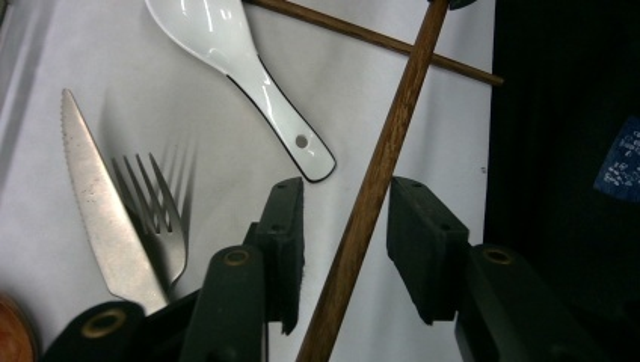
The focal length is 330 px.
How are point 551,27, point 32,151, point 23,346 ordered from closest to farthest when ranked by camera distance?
1. point 23,346
2. point 32,151
3. point 551,27

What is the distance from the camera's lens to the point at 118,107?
0.558 feet

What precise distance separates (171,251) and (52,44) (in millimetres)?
132

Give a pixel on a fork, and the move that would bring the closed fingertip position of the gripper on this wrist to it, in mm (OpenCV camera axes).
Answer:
(162,219), offset (-87, 11, 46)

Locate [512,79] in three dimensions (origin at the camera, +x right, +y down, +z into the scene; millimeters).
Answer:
(120, -64, 203)

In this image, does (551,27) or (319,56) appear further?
(551,27)

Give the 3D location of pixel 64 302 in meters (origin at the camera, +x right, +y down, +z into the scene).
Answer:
(-0.122, 0.058, 0.155)

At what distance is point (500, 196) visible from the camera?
0.620 feet

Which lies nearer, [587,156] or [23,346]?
[23,346]

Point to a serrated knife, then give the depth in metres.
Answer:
(94,204), 0.146 metres

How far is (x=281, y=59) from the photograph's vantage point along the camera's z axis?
17.3cm

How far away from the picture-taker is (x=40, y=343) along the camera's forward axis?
0.496 ft

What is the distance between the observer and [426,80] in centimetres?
17.0

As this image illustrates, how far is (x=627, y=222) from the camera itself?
0.539ft

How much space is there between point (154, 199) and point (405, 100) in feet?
0.425

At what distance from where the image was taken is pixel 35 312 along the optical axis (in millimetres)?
154

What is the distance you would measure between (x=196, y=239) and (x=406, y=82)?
120 mm

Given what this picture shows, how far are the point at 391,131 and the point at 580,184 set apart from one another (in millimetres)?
158

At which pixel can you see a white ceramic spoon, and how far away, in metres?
[240, 68], 0.165 metres

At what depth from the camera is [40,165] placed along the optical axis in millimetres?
165
